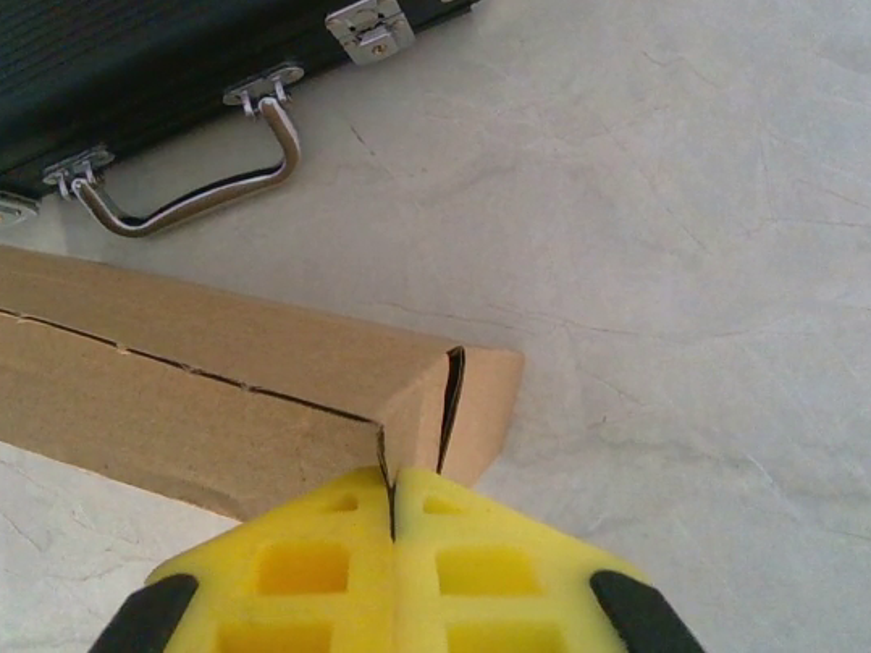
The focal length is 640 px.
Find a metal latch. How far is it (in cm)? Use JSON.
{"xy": [374, 31], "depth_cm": 24.1}
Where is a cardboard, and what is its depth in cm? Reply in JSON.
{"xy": [225, 403], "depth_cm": 10.8}
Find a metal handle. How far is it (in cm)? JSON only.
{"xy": [233, 188], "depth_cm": 28.0}
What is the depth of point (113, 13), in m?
0.24
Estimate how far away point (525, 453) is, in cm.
24.3
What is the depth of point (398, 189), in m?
0.27
